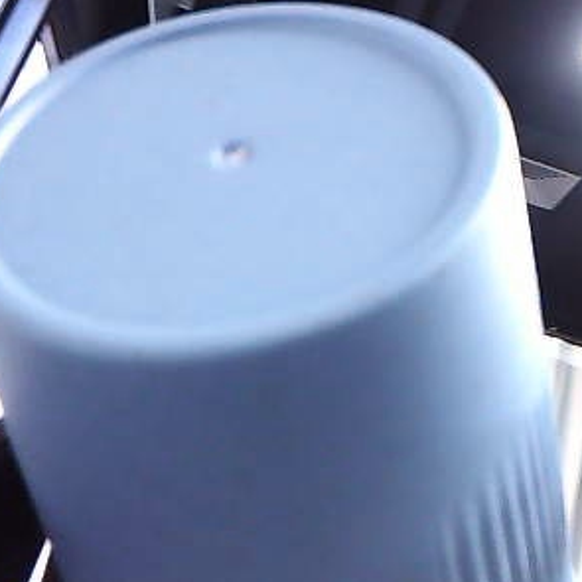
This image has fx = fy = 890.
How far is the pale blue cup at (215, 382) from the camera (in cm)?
8.7
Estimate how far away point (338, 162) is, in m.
0.087
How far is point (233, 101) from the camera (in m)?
0.095
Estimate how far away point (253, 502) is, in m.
0.080
